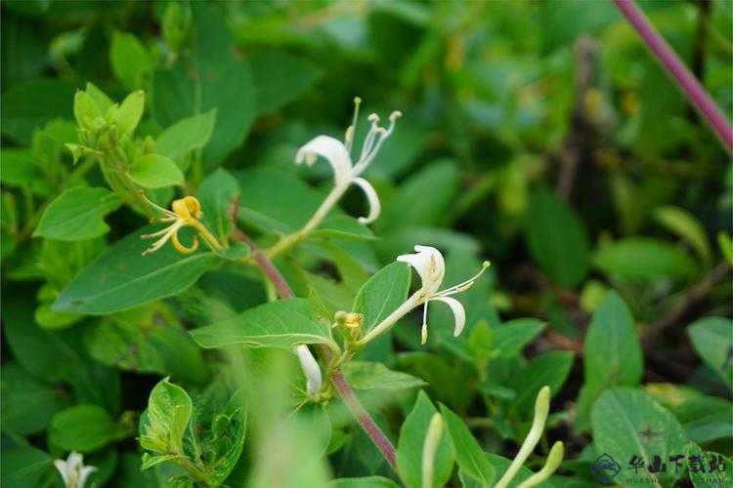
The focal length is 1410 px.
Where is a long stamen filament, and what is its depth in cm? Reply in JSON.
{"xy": [464, 283], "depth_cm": 42.4}
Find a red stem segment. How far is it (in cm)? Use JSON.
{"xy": [335, 374], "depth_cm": 40.8}
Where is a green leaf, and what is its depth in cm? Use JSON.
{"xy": [133, 276], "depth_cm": 43.9}
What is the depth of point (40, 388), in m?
0.49
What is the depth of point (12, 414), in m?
0.47
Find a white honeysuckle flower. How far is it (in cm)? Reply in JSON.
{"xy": [346, 163], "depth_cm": 45.7}
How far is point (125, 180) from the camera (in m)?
0.44
